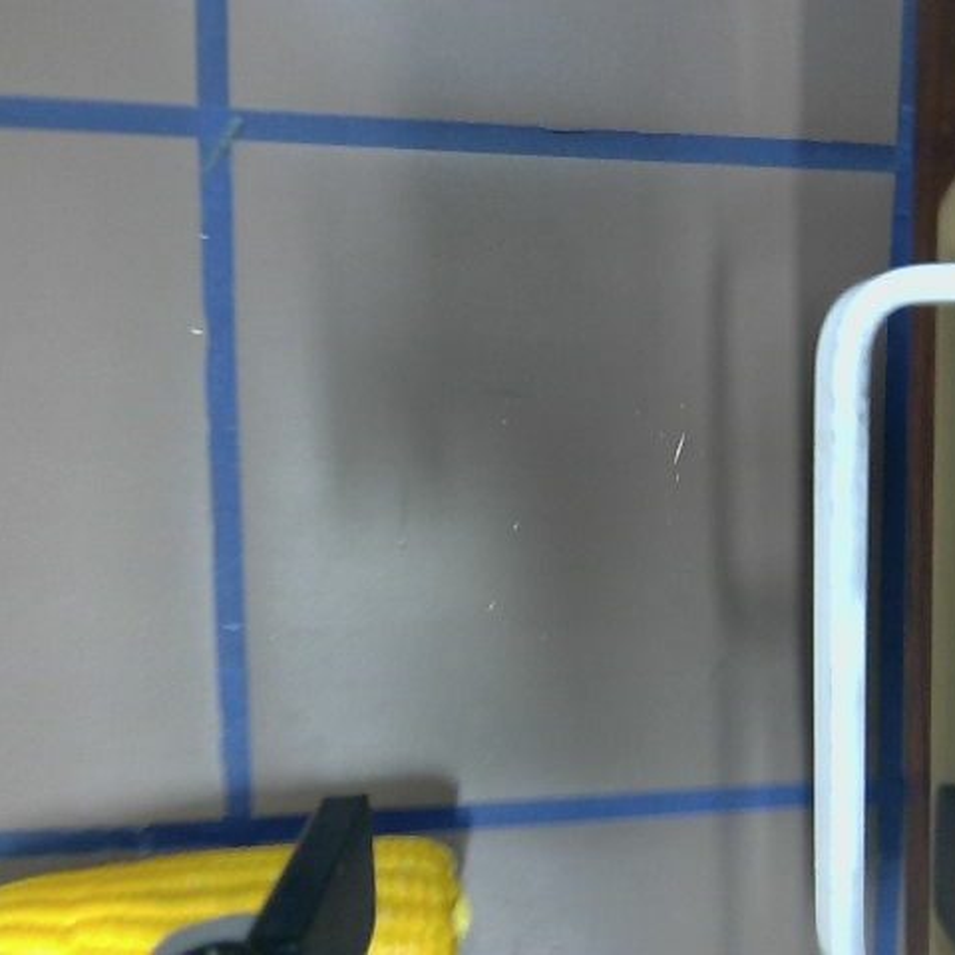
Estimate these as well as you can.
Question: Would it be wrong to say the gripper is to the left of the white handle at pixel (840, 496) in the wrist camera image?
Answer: no

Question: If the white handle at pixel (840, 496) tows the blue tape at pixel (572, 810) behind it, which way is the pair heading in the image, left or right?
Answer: right

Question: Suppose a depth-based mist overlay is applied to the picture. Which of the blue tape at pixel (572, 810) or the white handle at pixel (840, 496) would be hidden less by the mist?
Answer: the white handle

